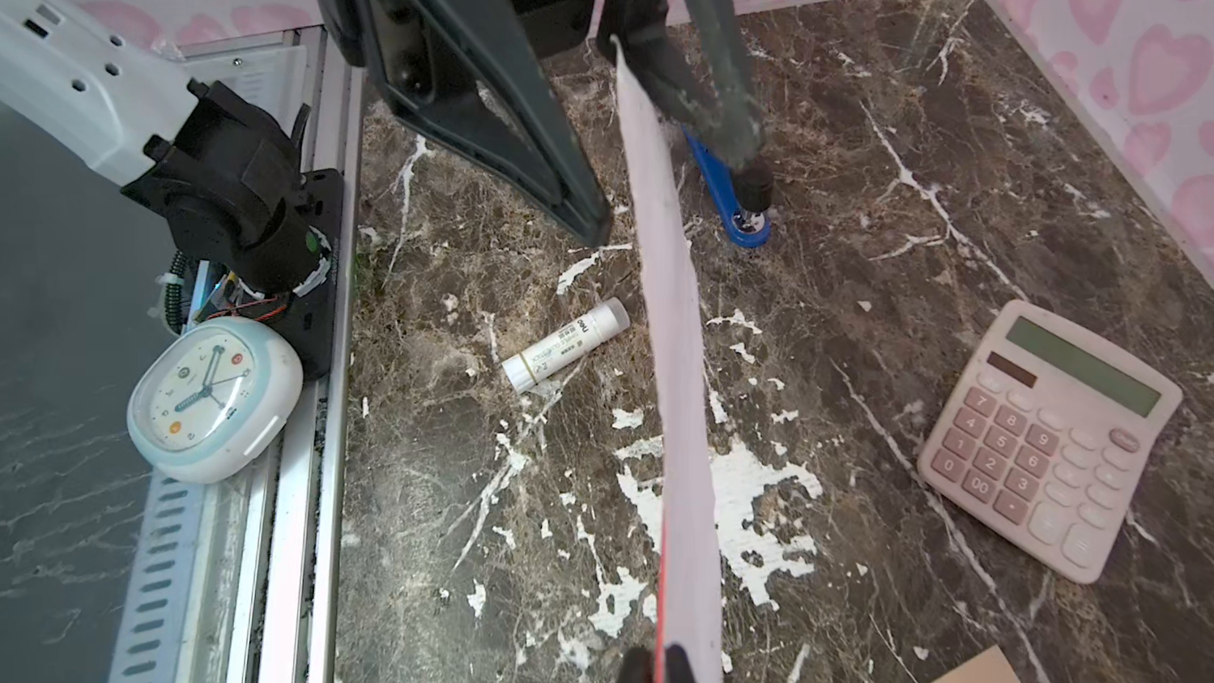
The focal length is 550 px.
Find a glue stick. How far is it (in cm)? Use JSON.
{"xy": [529, 366], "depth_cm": 39.9}
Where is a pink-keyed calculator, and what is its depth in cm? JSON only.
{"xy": [1058, 410], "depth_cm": 37.8}
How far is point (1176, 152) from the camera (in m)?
0.497
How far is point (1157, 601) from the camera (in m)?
0.346
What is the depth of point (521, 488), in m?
0.381
